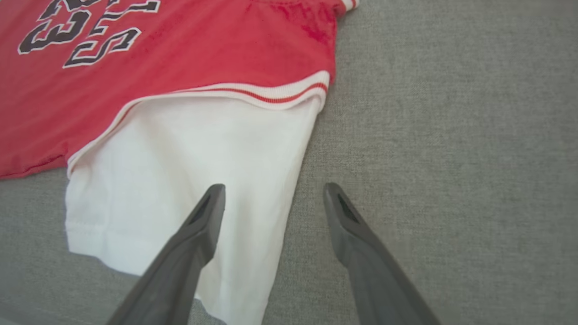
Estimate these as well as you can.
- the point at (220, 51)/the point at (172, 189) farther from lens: the point at (220, 51)
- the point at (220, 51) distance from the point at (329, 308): 0.157 m
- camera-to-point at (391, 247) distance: 0.114 m
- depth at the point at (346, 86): 0.139 m
